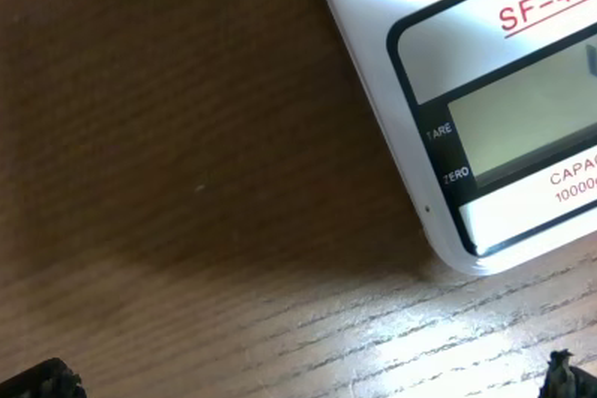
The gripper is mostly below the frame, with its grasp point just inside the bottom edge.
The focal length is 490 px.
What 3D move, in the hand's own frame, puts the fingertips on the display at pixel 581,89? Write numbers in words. right six centimetres / up five centimetres / forward three centimetres
